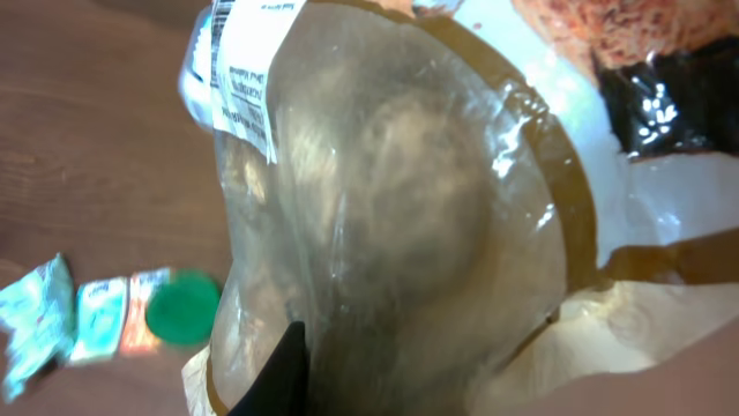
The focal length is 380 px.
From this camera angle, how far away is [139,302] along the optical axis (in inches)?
14.89

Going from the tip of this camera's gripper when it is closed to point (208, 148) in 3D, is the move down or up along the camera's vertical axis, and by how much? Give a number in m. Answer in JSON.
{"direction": "up", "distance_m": 0.109}

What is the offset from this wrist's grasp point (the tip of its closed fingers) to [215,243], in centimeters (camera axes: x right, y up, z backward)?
(-17.5, -0.8, -33.9)

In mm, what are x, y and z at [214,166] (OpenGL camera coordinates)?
(-191, 50, -469)

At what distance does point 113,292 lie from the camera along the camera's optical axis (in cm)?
38.2

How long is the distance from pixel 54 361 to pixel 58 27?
18.65 inches

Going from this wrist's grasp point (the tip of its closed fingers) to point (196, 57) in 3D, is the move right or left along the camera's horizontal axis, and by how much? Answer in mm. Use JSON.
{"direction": "left", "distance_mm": 199}

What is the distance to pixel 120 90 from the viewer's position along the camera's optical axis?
1.672 feet

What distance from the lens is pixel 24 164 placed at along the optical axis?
0.47 meters

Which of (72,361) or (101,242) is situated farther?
(101,242)

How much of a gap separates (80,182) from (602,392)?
642 mm

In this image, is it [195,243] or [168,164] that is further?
[168,164]

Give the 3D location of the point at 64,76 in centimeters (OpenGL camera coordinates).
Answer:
(-42.0, 18.0, -51.6)

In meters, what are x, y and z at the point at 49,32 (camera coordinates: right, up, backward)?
(-0.464, 0.254, -0.544)

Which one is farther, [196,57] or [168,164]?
[168,164]

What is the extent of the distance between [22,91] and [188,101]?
25.8cm

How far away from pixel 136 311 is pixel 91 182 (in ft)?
0.63

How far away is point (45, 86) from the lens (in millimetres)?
510

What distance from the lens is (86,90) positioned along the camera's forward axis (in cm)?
50.8

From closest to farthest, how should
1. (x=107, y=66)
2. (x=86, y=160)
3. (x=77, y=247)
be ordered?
1. (x=77, y=247)
2. (x=86, y=160)
3. (x=107, y=66)

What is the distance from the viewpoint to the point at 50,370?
38.2cm

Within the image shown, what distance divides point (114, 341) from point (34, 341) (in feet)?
0.25

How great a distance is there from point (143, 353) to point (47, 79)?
40.9 cm

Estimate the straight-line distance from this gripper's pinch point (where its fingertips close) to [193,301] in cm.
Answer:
28.3

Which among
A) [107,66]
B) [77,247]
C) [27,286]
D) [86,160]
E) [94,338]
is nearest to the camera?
[94,338]

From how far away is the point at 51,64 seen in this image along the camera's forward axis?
0.52m

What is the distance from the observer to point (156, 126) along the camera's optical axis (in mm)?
489
